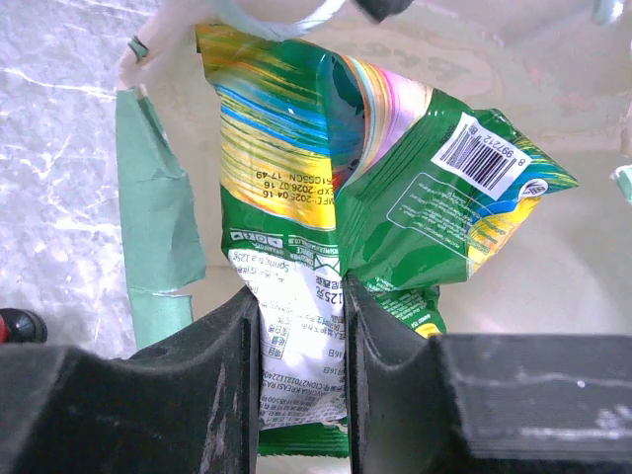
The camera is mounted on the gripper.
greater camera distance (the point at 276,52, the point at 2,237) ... the point at 2,237
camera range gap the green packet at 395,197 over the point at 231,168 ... 2.5 centimeters
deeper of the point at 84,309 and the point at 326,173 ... the point at 84,309
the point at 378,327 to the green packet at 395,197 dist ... 5.8 centimeters
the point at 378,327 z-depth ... 9.1 centimeters
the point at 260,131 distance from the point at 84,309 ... 28.0 centimeters
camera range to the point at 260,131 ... 10.5 centimeters
